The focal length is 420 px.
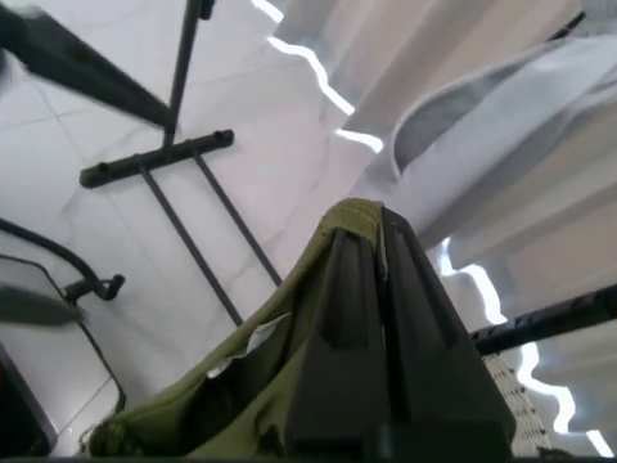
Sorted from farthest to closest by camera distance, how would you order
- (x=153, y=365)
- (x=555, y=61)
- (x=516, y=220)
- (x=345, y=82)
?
1. (x=345, y=82)
2. (x=516, y=220)
3. (x=153, y=365)
4. (x=555, y=61)

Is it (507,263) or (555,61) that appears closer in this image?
(555,61)

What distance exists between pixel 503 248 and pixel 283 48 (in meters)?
1.000

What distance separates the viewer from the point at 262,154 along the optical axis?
1243 millimetres

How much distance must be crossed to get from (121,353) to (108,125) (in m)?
0.571

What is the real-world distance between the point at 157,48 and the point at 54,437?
1067 mm

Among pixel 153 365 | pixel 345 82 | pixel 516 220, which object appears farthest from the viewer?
pixel 345 82

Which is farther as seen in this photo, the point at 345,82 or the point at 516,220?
the point at 345,82

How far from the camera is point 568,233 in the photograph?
42.61 inches

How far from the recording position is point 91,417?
609 millimetres

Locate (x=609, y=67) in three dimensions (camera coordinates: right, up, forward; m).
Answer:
(0.170, 0.093, 0.221)

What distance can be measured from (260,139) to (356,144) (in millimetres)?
342

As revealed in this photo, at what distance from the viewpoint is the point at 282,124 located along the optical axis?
4.332 ft

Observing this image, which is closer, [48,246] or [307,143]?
[48,246]

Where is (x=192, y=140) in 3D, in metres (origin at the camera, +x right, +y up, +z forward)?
(-0.306, 0.242, 1.132)

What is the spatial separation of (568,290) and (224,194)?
40.27 inches

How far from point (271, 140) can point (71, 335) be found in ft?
2.648

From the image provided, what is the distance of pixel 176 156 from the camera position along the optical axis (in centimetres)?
110.7

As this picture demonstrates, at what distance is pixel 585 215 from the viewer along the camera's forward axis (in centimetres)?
101.6

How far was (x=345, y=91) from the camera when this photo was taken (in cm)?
147.0

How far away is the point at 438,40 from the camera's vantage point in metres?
1.134

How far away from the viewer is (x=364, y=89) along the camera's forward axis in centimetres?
140.3

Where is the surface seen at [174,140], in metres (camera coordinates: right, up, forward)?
(-0.359, 0.245, 1.148)
